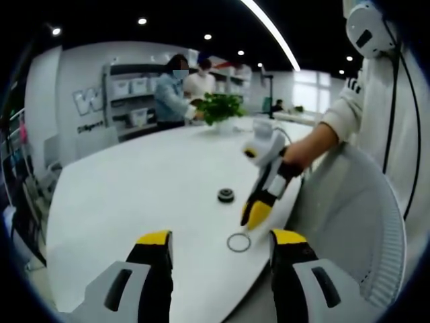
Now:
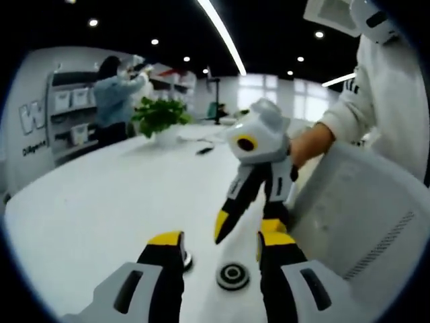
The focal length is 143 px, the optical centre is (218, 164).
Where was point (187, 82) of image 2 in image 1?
[242, 75]
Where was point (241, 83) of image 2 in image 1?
[296, 79]
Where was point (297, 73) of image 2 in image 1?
[348, 73]
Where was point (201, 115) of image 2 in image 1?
[257, 107]
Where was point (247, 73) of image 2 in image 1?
[301, 69]
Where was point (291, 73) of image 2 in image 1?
[342, 72]
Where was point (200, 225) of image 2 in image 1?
[242, 183]
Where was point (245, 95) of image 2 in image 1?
[300, 91]
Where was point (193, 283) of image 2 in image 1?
[231, 208]
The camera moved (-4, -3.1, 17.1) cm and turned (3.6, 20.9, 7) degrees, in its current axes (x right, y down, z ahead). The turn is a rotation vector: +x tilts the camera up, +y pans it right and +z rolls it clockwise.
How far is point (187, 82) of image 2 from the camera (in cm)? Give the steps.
Same point in image 1: (242, 75)
Lens distortion: too large to triangulate
Depth ≈ 387.8 cm
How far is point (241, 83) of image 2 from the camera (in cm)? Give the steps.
Same point in image 1: (296, 79)
Lens distortion: too large to triangulate
Depth ≈ 466.0 cm
